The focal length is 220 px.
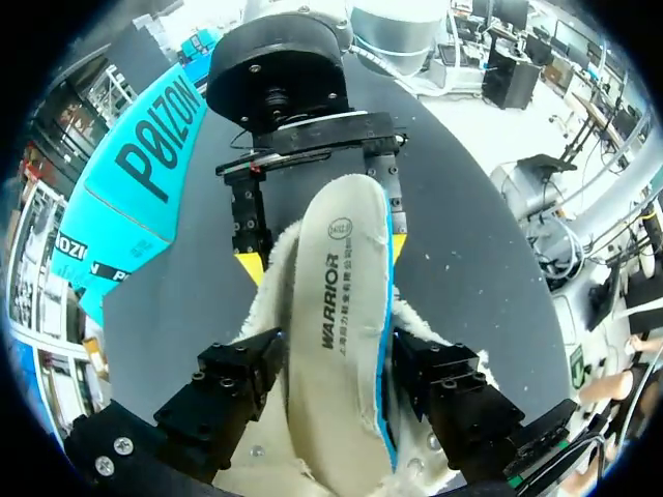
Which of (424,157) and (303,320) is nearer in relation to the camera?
(303,320)

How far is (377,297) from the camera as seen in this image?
9.5cm

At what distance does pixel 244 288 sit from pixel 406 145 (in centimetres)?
22.0

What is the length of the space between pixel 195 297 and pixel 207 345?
5.0 cm

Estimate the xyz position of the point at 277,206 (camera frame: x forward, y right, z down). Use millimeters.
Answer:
(204, -59, -46)

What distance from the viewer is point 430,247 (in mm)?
169

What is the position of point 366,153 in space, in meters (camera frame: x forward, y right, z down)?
(0.125, 0.018, -0.062)

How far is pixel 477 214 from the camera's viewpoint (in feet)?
0.568

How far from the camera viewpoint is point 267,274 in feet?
0.424

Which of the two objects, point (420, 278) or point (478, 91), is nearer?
point (420, 278)

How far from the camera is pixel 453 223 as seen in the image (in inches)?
6.84

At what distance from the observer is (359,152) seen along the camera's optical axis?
0.215 meters

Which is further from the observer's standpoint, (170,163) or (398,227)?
(170,163)

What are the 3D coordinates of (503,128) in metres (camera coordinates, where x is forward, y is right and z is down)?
(1.125, 1.301, -0.983)

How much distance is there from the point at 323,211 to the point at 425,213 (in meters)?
0.103

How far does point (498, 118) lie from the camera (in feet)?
3.829

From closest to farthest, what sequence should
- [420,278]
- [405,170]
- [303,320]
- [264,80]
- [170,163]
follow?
1. [264,80]
2. [303,320]
3. [420,278]
4. [405,170]
5. [170,163]

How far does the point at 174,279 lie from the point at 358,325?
0.713 feet

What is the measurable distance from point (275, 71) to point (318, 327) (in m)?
0.128

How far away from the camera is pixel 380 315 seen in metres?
0.091

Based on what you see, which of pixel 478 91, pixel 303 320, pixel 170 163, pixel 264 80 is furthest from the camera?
pixel 478 91

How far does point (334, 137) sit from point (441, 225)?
0.118 m

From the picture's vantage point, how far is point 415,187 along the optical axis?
0.627 feet
